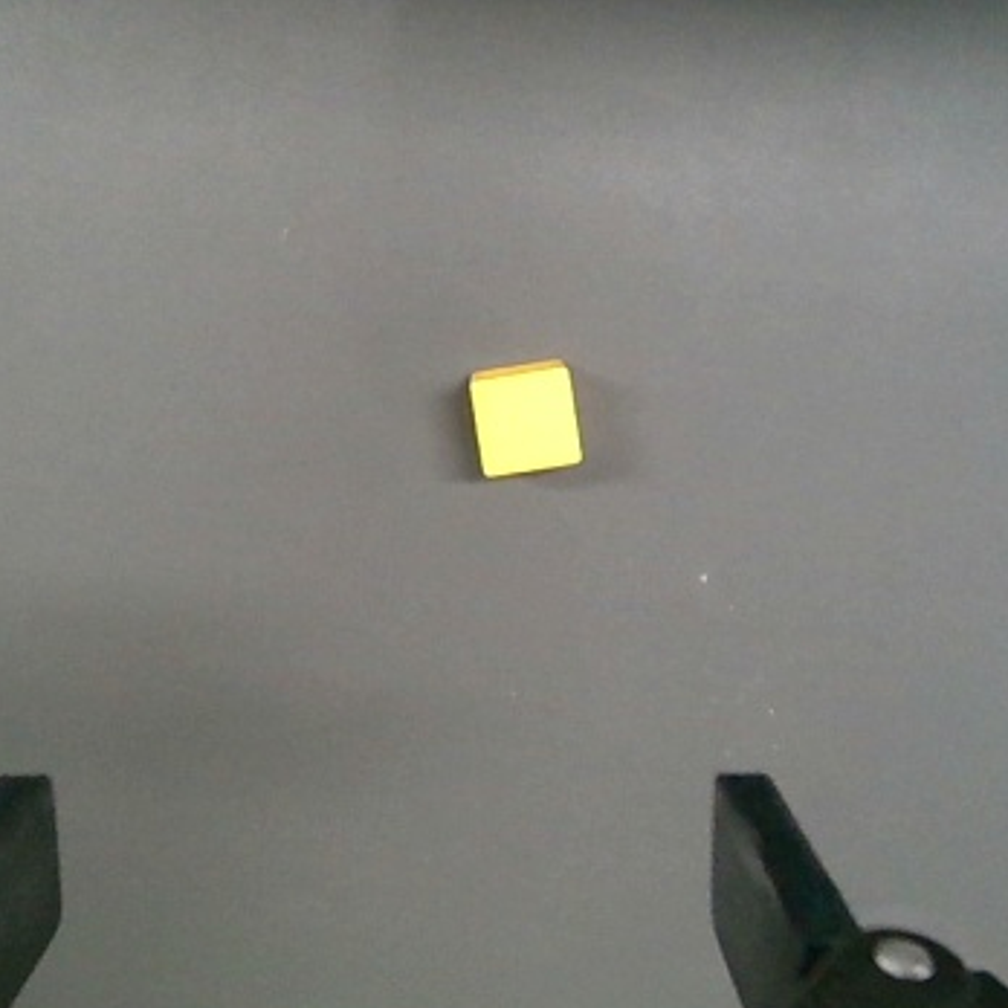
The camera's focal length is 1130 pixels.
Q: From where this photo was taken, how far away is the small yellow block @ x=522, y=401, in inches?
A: 22.3 inches.
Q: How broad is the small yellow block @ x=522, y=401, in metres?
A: 0.051 metres.
